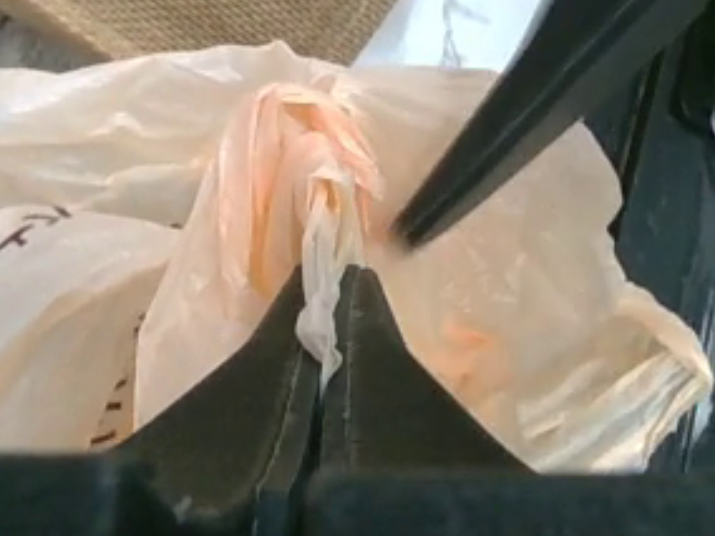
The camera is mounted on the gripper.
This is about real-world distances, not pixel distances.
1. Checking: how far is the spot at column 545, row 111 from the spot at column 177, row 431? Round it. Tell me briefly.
~7 cm
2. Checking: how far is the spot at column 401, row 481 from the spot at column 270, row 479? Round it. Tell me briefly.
~4 cm
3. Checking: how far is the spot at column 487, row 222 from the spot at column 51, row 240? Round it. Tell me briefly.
~9 cm
